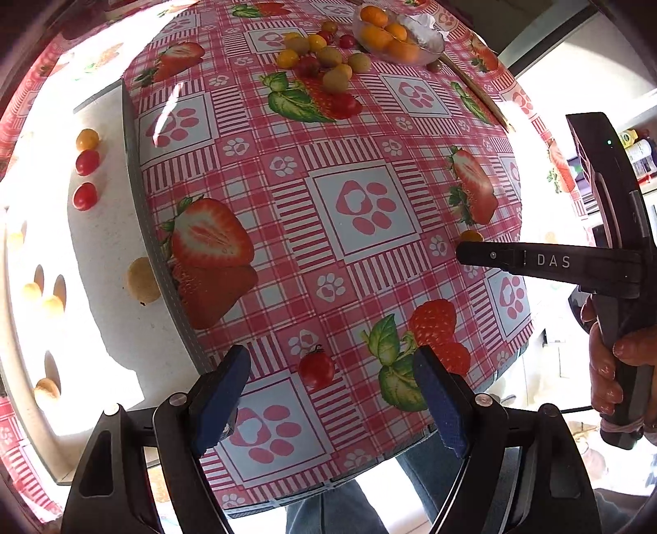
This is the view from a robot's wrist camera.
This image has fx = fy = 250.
Query: Checking: how far is the point at (531, 300) from my camera right now?
A: 10.3 centimetres
B: 22.1 centimetres
Result: B
Query: closer to camera: the point at (448, 385) or the point at (216, 218)?
A: the point at (448, 385)
B: the point at (216, 218)
Result: A
Query: Please tell me the depth of the point at (289, 387) as seen from the camera.
A: 15.1 centimetres
B: 26.0 centimetres
C: 8.7 centimetres
Result: A
